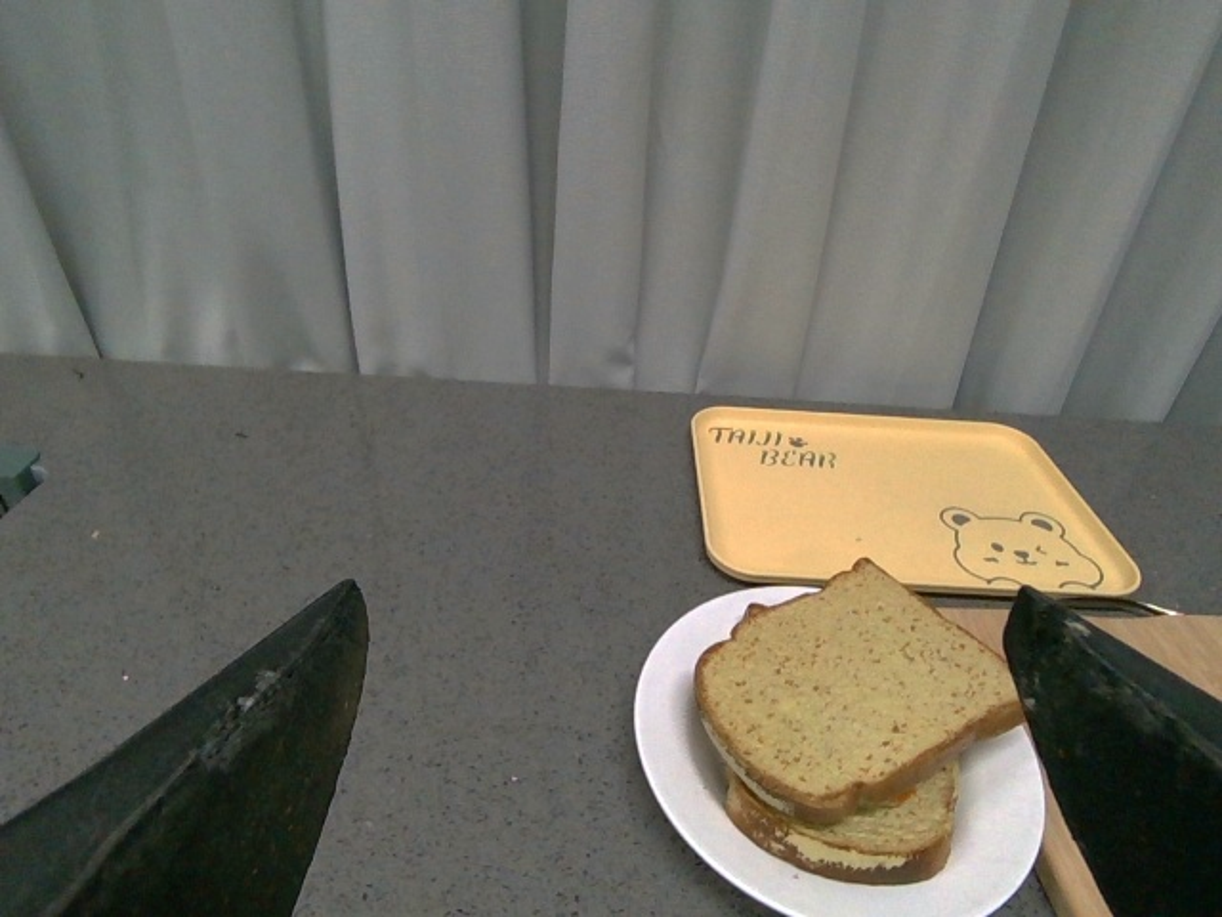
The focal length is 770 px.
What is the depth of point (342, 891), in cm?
33.3
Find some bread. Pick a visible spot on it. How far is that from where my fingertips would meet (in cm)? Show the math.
Where the fingertips would meet: at (687, 608), depth ≈ 10.2 cm
Bread: at (842, 692), depth ≈ 36.1 cm
Ahead = object depth - fingertip depth = 36.1 - 10.2 = 25.9 cm
Right of the fingertips ≈ 10.0 cm
Down from the fingertips ≈ 8.7 cm
Straight-line distance = √(ahead² + right² + down²) = √(25.9² + 10.0² + 8.7²) = 29.1 cm
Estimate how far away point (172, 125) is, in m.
0.634
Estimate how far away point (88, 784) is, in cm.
6.4
